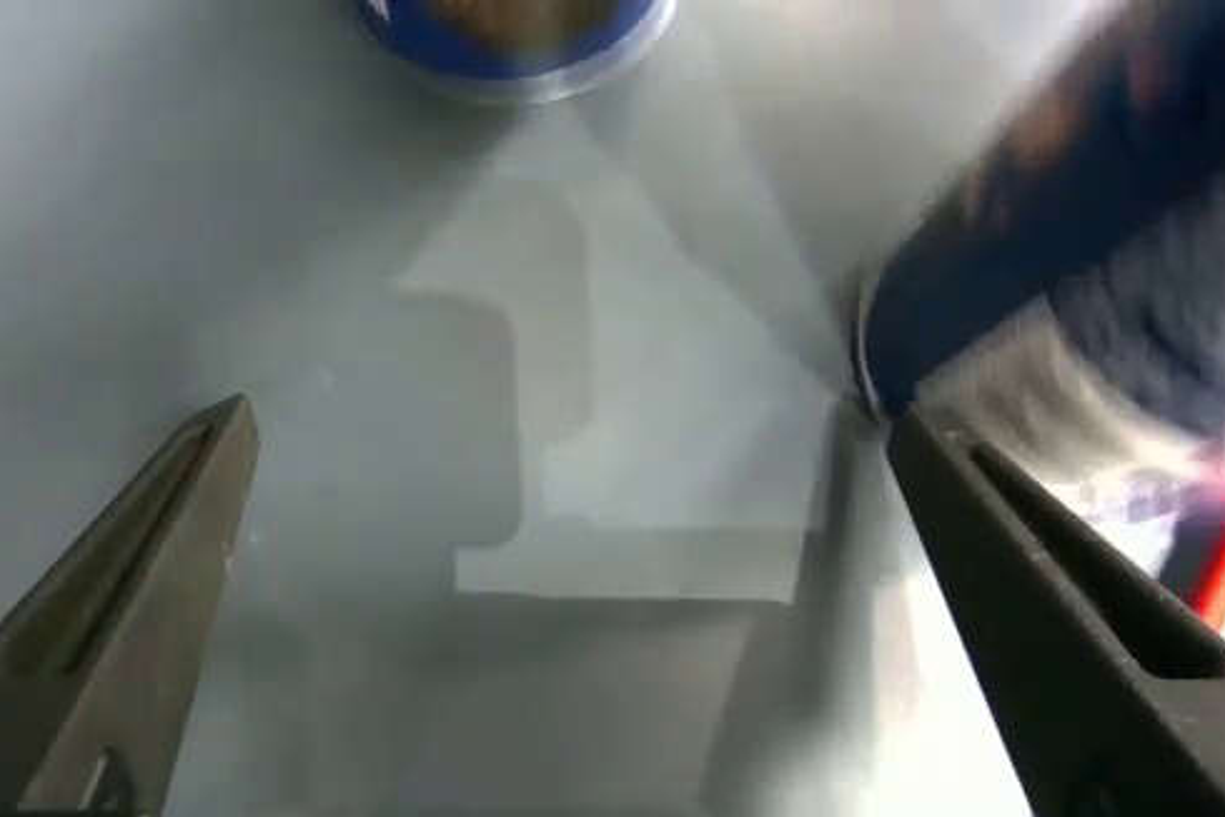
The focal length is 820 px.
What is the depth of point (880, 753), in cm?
12.5
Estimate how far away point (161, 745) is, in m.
0.092
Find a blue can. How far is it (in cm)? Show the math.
Position in the image: (509, 51)
Edges: (392, 51), (645, 51)
Size in pixels = 645 - 392 = 253 px
Actual size ~ 4.8 cm
Depth = focal length * actual size / size in pixels = 820 * 4.8 / 253 = 15.6 cm
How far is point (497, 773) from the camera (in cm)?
12.5
